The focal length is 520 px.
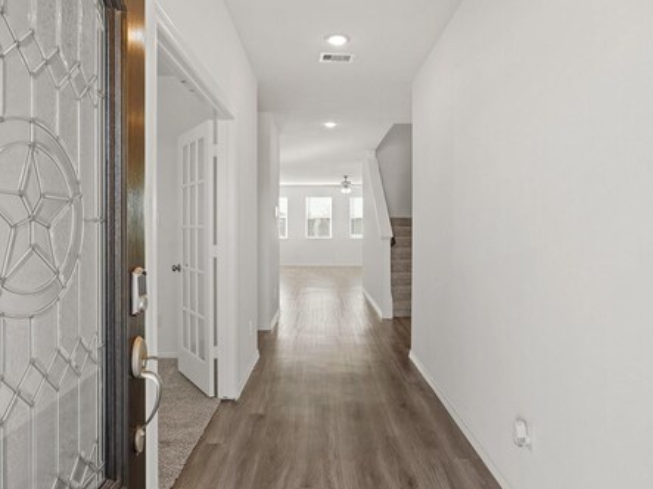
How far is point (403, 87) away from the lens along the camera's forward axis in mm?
4762

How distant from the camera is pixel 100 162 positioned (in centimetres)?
102

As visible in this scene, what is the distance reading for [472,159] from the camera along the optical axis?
2816 millimetres

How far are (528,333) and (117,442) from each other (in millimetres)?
1599

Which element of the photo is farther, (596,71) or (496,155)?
(496,155)

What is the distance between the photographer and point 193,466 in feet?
8.57

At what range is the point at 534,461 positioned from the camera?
202 cm

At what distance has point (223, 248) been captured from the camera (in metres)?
3.55

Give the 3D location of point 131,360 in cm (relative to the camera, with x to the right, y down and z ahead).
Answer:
(-40, 24, 107)

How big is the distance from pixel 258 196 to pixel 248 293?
1770 millimetres

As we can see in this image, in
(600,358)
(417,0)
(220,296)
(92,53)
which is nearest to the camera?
(92,53)

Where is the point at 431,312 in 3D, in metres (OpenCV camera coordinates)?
(0.79, 0.51, 3.90)

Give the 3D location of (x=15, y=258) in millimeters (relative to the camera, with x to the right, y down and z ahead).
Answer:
(-472, 21, 790)

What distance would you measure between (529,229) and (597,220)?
0.49 metres

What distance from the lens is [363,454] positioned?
273cm

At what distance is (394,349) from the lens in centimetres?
511

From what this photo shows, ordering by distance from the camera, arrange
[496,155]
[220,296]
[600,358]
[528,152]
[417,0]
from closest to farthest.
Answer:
[600,358] → [528,152] → [496,155] → [417,0] → [220,296]

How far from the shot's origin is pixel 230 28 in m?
3.27

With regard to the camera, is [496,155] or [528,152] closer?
[528,152]

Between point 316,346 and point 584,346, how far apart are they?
148 inches

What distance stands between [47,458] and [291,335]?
494cm

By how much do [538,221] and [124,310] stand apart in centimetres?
154

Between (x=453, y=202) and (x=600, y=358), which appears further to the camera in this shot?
(x=453, y=202)
